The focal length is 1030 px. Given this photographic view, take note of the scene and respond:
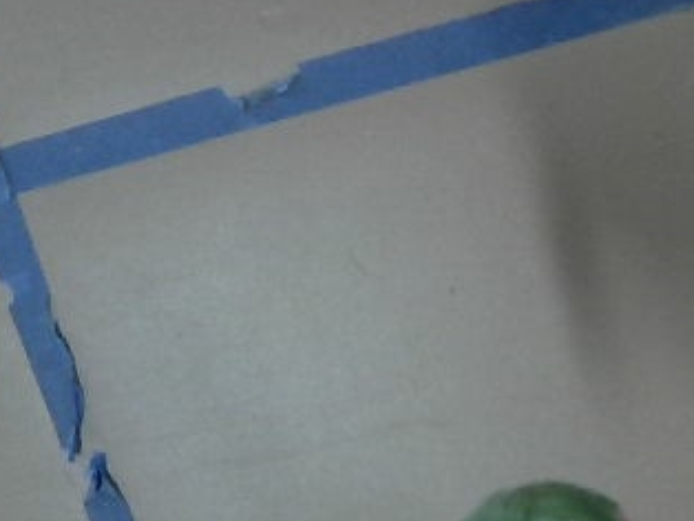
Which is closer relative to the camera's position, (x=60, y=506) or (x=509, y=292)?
(x=509, y=292)

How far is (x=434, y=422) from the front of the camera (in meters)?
0.221

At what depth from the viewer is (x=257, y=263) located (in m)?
0.219

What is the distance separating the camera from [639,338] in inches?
8.27

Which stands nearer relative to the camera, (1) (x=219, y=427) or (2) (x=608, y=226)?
(2) (x=608, y=226)

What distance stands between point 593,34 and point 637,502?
0.330 ft

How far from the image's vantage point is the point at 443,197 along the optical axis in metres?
0.210

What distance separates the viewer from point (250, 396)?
0.226m

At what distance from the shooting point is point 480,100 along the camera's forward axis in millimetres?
204

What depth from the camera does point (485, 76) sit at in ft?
0.665

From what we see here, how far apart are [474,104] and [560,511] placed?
3.74 inches

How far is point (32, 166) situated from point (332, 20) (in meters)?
0.070

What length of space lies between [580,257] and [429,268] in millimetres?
31

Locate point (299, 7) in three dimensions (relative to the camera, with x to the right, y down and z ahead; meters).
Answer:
(-0.009, -0.050, 0.205)

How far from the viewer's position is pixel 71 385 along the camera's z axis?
23.1 centimetres

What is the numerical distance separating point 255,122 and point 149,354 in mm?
56

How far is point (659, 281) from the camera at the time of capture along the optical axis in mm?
207

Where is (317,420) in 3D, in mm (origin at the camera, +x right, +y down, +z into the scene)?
(-6, 35, 225)

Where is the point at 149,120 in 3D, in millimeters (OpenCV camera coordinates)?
(-40, -29, 215)

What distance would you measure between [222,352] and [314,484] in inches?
1.41
